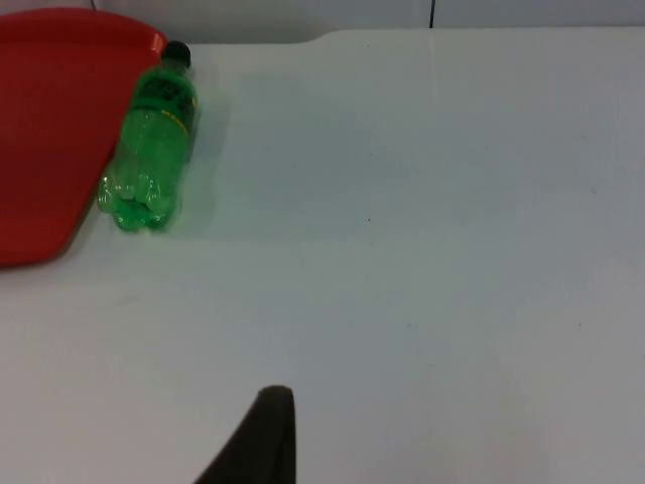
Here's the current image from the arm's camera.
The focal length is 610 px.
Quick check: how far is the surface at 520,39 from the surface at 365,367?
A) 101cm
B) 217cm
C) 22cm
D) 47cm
D
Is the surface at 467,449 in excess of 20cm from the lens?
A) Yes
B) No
A
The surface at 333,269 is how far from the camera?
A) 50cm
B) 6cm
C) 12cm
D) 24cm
A
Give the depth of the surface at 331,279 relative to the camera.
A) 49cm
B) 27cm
A
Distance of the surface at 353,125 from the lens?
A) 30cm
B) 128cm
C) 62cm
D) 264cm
C
